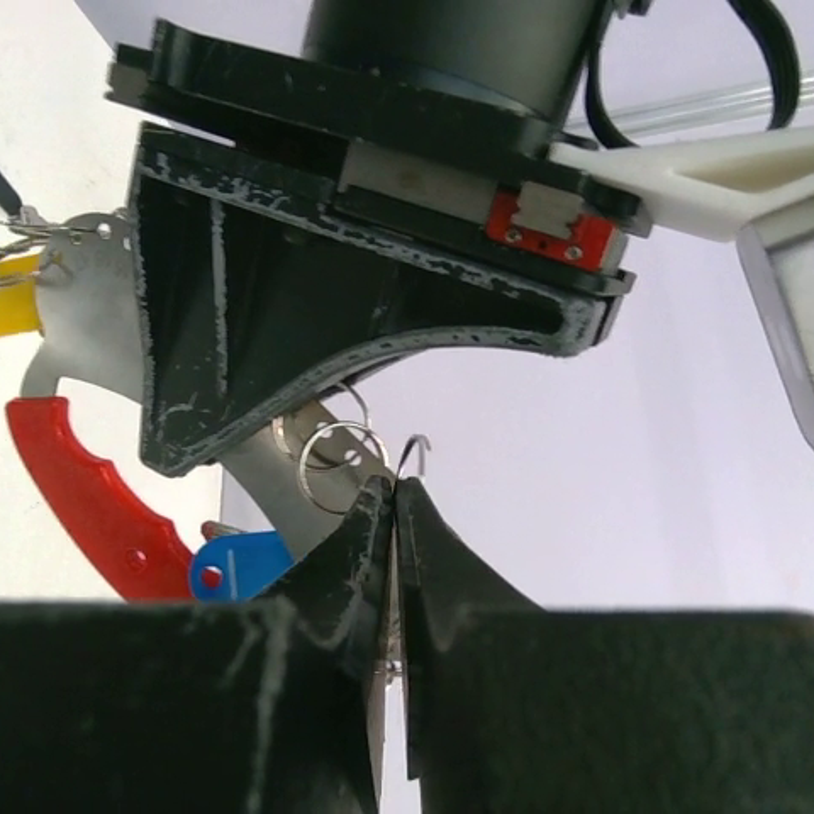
side offset the blue tag at [250, 560]:
39 mm left
